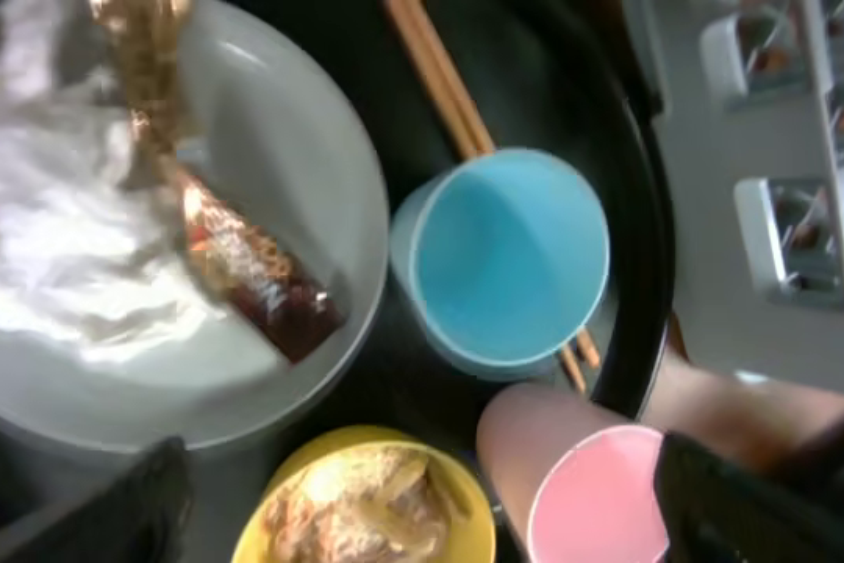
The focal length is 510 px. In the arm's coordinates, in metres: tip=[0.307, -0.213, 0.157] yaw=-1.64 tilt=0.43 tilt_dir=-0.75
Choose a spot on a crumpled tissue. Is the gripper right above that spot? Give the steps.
Crumpled tissue: pixel (36, 235)
Where the gripper would land: (337, 315)
Error right in the image: about -0.120 m
Error up in the image: about 0.037 m
Image right, in the arm's axes = (cos(yaw), sin(yaw)) = (cos(-1.64), sin(-1.64)) = (-0.069, -0.998)
Image up, in the arm's axes = (-sin(yaw), cos(yaw)) = (0.998, -0.069)
Move = error right * image right + error up * image up = -0.120 * (-0.069, -0.998) + 0.037 * (0.998, -0.069) = (0.045, 0.117) m
Target = tip + move = (0.307, -0.213) + (0.045, 0.117) = (0.352, -0.096) m
Length of the move = sqrt(0.045^2 + 0.117^2) = 0.125 m
Lined up (within 0.02 m)? 0.125 >= 0.02, so no
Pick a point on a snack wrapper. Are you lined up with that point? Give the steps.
Snack wrapper: pixel (247, 268)
Where the gripper would land: (337, 315)
Error right in the image: about -0.039 m
Error up in the image: about 0.023 m
Image right, in the arm's axes = (cos(yaw), sin(yaw)) = (cos(-1.64), sin(-1.64)) = (-0.069, -0.998)
Image up, in the arm's axes = (-sin(yaw), cos(yaw)) = (0.998, -0.069)
Move = error right * image right + error up * image up = -0.039 * (-0.069, -0.998) + 0.023 * (0.998, -0.069) = (0.026, 0.037) m
Target = tip + move = (0.307, -0.213) + (0.026, 0.037) = (0.333, -0.176) m
Length of the move = sqrt(0.026^2 + 0.037^2) = 0.045 m
Lined up (within 0.02 m)? 0.045 >= 0.02, so no
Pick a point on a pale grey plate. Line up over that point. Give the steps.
Pale grey plate: pixel (285, 141)
Where the gripper would land: (337, 315)
Error right in the image: about -0.021 m
Error up in the image: about 0.079 m
Image right, in the arm's axes = (cos(yaw), sin(yaw)) = (cos(-1.64), sin(-1.64)) = (-0.069, -0.998)
Image up, in the arm's axes = (-sin(yaw), cos(yaw)) = (0.998, -0.069)
Move = error right * image right + error up * image up = -0.021 * (-0.069, -0.998) + 0.079 * (0.998, -0.069) = (0.080, 0.016) m
Target = tip + move = (0.307, -0.213) + (0.080, 0.016) = (0.387, -0.197) m
Length of the move = sqrt(0.080^2 + 0.016^2) = 0.082 m
Lined up before moving (within 0.02 m)? 0.082 >= 0.02, so no
